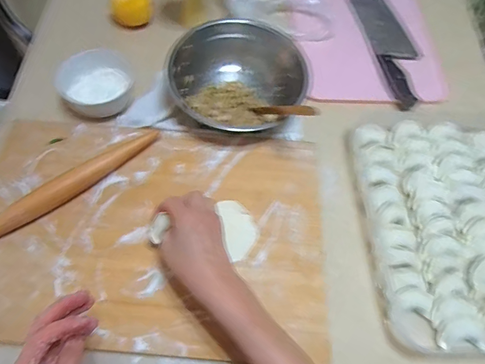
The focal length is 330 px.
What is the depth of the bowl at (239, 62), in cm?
50.4
